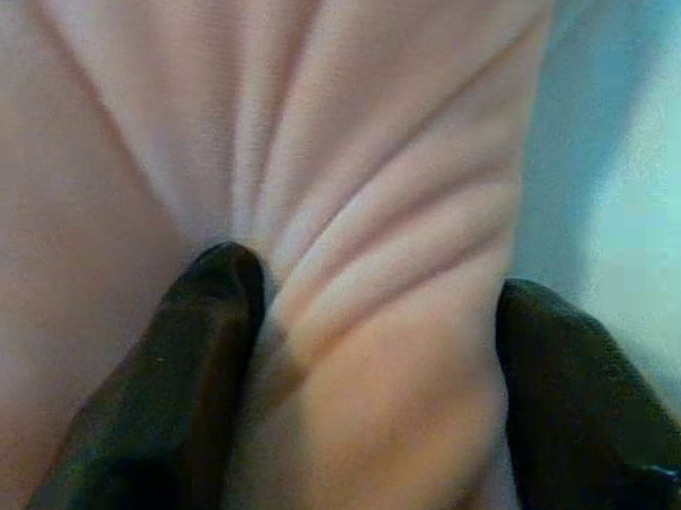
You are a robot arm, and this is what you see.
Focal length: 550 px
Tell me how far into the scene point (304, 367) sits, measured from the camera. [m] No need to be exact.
From the lens, point (304, 367) is about 0.08 metres away.
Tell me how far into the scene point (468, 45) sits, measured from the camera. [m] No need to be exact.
From the lens, point (468, 45) is about 0.08 metres away.
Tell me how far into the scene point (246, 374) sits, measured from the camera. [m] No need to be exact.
From the lens, point (246, 374) is about 0.08 metres away.
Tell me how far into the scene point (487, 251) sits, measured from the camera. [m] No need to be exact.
From the lens, point (487, 251) is about 0.09 metres away.
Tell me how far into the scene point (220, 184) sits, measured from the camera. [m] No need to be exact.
From the lens, point (220, 184) is about 0.09 metres away.
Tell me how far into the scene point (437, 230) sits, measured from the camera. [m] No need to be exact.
From the lens, point (437, 230) is about 0.08 metres away.
